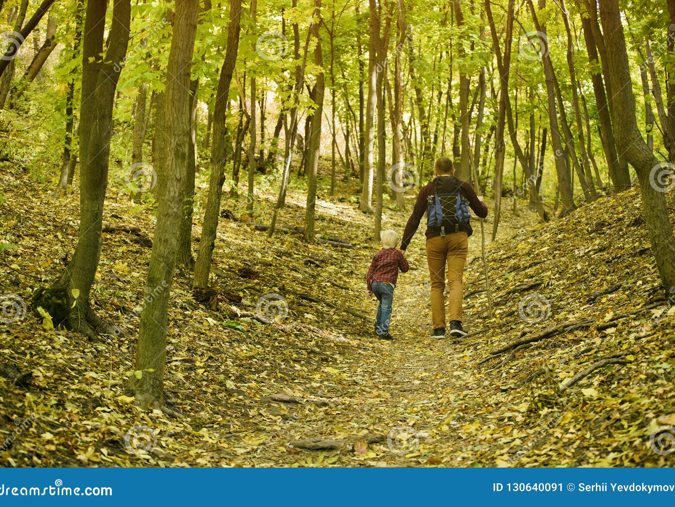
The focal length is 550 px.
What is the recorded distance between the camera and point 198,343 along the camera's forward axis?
6.44 meters

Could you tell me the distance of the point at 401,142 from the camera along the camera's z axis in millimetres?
23263

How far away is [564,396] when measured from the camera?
432cm

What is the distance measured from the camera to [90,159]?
5568 mm

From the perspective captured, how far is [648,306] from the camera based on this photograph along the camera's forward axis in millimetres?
5310

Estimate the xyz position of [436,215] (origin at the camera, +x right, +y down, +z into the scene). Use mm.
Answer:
(1390, -535, 7741)

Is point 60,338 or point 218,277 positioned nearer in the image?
point 60,338

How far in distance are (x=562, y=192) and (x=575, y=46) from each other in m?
9.29

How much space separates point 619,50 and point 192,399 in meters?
5.57

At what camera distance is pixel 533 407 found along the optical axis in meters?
4.41

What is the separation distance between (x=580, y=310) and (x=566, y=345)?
1.25 m

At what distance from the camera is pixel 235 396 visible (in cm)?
544

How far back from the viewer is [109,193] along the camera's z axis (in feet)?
44.5

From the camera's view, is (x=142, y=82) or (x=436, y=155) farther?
(x=436, y=155)

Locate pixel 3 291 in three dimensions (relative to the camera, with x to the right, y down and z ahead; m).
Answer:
(-3.45, 0.39, 5.73)

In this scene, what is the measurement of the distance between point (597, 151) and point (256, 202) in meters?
18.7

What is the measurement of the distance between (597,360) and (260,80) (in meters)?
18.1

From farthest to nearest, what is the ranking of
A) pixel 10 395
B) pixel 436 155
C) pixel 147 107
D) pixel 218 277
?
pixel 436 155 > pixel 147 107 > pixel 218 277 > pixel 10 395

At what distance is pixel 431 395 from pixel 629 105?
3.58 m

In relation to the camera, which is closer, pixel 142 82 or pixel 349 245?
pixel 142 82

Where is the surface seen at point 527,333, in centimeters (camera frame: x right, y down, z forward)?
(223, 94, 650)

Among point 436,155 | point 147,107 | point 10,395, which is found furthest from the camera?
point 436,155

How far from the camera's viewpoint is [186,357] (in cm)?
597
